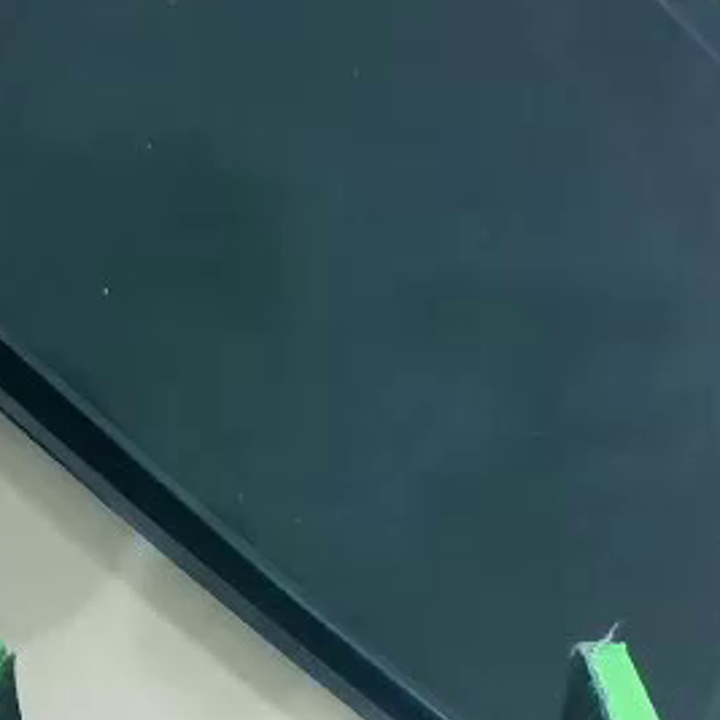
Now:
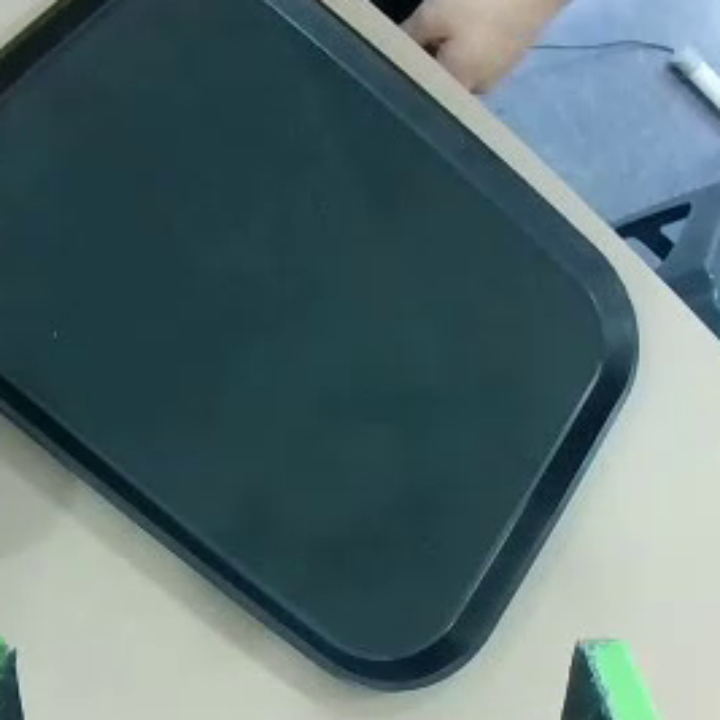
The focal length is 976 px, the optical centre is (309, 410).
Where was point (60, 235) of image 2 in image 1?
[121, 132]
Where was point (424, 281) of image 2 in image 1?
[674, 224]
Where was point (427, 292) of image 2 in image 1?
[678, 240]
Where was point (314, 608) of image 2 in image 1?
out of view
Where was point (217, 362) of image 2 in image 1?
[364, 338]
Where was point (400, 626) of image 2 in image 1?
out of view
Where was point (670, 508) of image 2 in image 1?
out of view
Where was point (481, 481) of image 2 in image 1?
out of view
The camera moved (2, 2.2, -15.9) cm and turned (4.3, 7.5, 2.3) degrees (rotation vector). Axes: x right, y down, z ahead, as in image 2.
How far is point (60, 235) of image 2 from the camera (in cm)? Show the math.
Match in image 1: (121, 132)
Lens distortion: too large to triangulate
Depth by eye: about 41.9 cm
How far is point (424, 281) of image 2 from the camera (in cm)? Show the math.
Match in image 1: (674, 224)
Lens distortion: too large to triangulate
Depth by eye: about 47.8 cm
